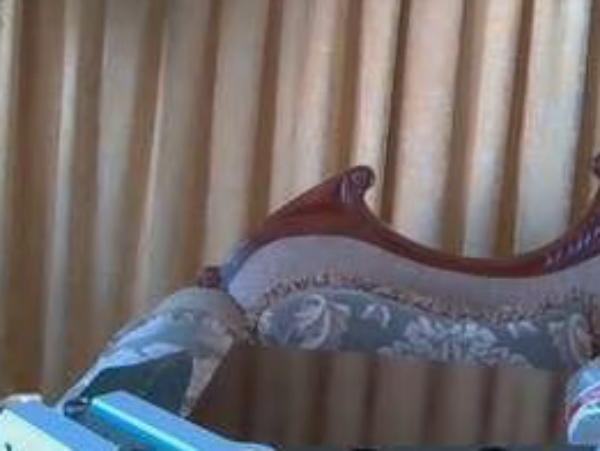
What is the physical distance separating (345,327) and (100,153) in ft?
3.787

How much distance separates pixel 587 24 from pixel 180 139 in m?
1.202

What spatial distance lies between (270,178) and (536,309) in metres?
1.011

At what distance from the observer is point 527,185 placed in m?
2.548

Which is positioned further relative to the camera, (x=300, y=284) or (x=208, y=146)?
(x=208, y=146)

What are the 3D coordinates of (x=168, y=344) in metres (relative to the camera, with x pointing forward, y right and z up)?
(1.631, -0.228, -0.206)

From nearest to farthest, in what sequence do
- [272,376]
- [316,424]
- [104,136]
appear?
[316,424]
[272,376]
[104,136]

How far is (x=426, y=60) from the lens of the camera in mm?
2515

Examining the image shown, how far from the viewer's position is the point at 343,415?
74.0 cm

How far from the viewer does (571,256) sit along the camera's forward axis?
6.672ft

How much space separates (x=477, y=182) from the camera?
8.408 ft

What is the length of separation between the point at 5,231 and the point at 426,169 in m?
1.215

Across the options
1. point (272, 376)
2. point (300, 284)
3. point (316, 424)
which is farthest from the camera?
point (300, 284)

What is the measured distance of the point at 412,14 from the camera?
8.227 ft

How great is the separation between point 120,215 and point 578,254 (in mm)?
1322

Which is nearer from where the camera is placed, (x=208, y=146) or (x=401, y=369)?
(x=401, y=369)

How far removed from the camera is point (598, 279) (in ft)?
6.534

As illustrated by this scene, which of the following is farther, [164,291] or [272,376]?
[164,291]

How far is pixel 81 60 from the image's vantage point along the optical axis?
2592mm

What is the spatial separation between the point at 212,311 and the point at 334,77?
969mm

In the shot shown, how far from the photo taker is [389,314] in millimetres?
1816

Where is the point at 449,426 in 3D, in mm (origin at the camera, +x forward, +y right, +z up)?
(730, 120, -160)

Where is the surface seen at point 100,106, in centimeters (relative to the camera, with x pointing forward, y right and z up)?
(261.7, -56.9, 34.2)
